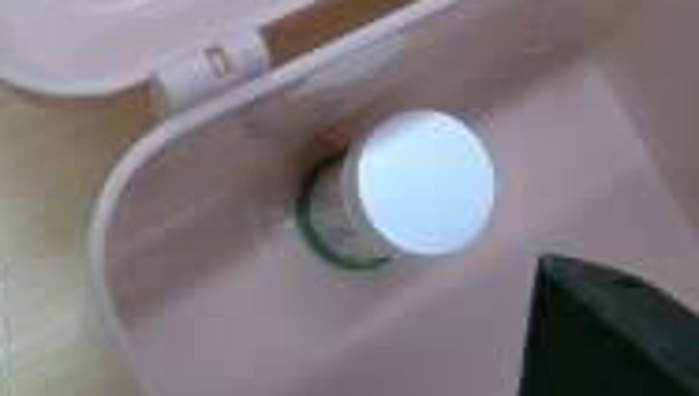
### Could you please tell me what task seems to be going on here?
Picking or placing a bottle

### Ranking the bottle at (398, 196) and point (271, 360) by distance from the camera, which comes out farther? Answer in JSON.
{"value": "point (271, 360)"}

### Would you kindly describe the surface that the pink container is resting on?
It is resting on a light, wood-like surface.

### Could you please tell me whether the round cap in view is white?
Yes, the round cap is white.

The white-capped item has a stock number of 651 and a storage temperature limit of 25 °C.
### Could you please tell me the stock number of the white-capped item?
The stock number of the white-capped item is 651.

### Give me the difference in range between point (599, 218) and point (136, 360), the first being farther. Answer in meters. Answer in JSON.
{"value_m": 0.186}

